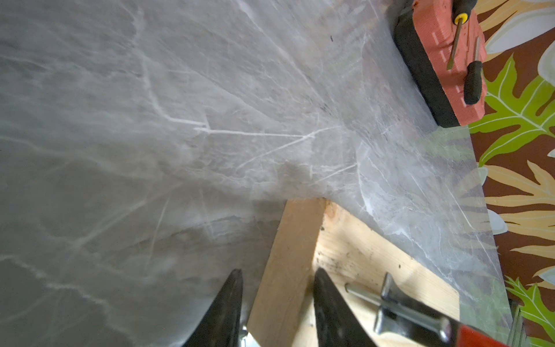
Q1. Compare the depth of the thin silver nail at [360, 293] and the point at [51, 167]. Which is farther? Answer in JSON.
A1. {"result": "thin silver nail at [360, 293]"}

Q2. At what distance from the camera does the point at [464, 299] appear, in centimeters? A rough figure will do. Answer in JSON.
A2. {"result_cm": 30}

